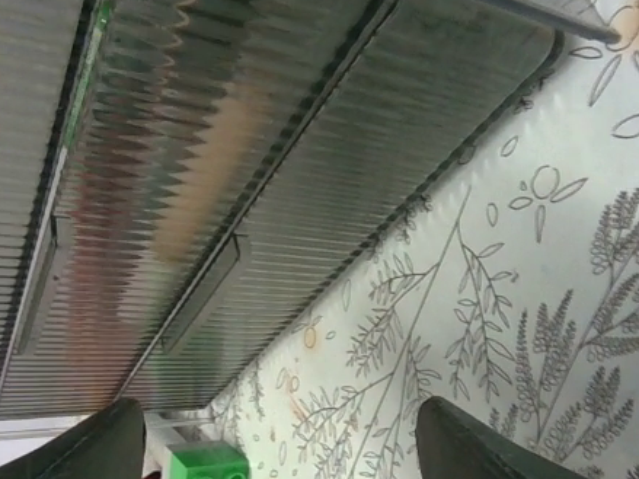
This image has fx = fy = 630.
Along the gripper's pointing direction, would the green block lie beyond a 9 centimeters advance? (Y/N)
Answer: N.
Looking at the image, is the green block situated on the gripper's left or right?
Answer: left
